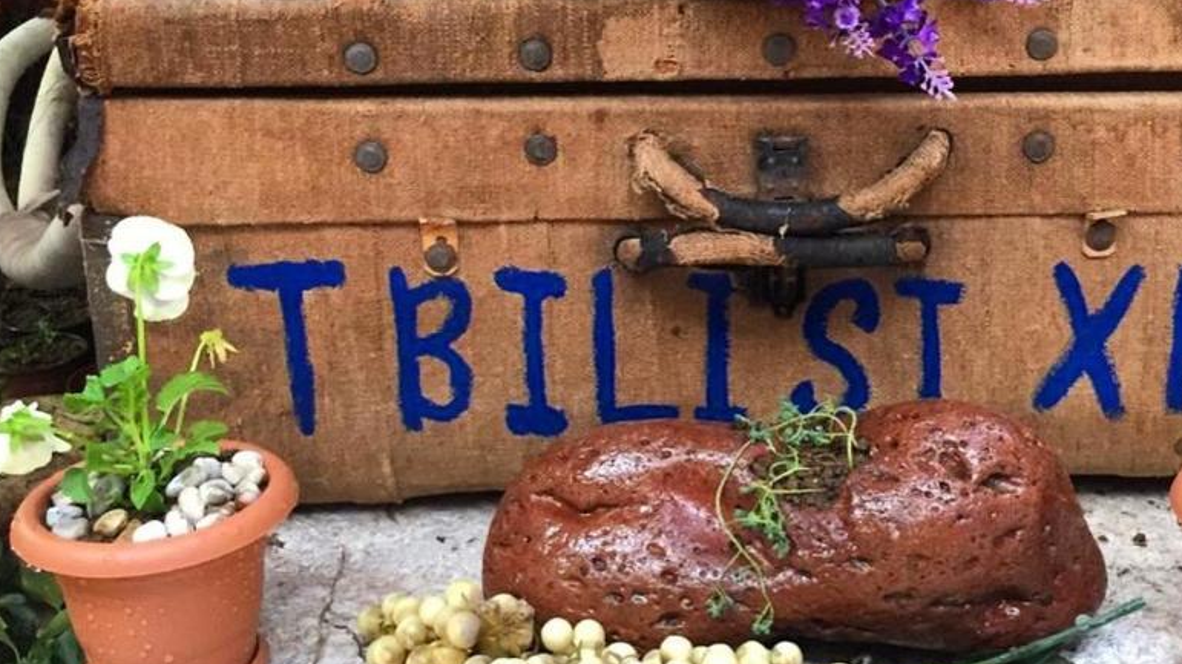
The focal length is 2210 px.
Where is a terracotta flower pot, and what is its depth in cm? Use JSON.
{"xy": [166, 606], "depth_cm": 87.0}
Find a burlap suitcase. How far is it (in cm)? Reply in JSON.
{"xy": [750, 203], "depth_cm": 98.7}
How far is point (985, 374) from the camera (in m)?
1.053
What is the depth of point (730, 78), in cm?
100.7
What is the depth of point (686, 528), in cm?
90.0
